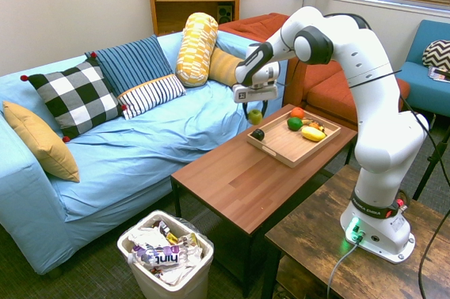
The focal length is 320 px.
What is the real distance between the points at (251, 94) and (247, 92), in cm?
2.1
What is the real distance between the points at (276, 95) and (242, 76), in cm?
27.1
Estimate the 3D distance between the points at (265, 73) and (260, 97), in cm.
20.5
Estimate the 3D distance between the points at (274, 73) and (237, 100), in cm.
22.7
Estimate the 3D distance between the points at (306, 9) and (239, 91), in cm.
50.4
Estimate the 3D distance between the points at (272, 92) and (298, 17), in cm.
48.4
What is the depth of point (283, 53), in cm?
103.1
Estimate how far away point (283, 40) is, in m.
1.008
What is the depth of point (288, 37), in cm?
97.9
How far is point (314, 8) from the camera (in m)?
0.920
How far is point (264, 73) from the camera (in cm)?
119.8
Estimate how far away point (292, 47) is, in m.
1.002
